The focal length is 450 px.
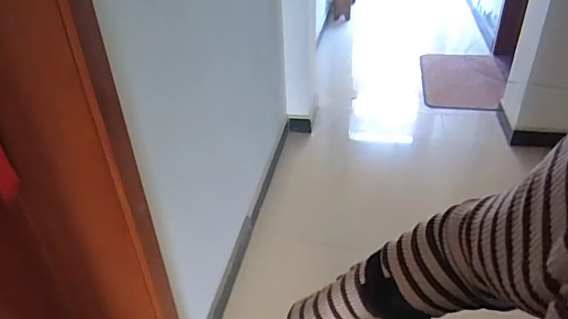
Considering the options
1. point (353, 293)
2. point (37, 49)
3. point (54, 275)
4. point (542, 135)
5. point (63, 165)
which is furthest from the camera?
point (542, 135)

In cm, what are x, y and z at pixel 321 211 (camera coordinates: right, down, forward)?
(17.1, 24.4, 211.0)

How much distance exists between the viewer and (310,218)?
6.895 feet

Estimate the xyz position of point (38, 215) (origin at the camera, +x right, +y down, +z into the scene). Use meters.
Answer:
(-0.485, 0.111, 0.855)

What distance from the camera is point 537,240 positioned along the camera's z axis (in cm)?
23.8

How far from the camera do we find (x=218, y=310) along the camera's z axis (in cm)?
141.1

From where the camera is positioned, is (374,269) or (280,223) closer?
(374,269)

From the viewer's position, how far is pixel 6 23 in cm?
62.9

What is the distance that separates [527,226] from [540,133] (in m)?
2.06

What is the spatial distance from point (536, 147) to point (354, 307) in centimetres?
192.4

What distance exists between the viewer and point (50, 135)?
2.436 feet

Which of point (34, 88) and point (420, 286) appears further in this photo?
point (34, 88)

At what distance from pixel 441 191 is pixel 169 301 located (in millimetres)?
1459

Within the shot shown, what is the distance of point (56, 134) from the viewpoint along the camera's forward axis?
0.74 m

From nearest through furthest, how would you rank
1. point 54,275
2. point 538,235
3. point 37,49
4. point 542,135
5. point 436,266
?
point 538,235
point 436,266
point 37,49
point 54,275
point 542,135

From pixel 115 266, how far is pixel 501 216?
0.78 m

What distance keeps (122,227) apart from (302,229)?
4.291 ft

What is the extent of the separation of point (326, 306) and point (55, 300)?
0.72 metres

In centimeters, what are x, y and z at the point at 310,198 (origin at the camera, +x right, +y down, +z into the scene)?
(12.1, 18.4, 213.2)

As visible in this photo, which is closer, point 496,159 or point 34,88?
point 34,88

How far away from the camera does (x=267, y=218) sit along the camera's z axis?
2023mm

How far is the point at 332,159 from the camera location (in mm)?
2209

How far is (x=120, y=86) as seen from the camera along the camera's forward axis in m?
2.64
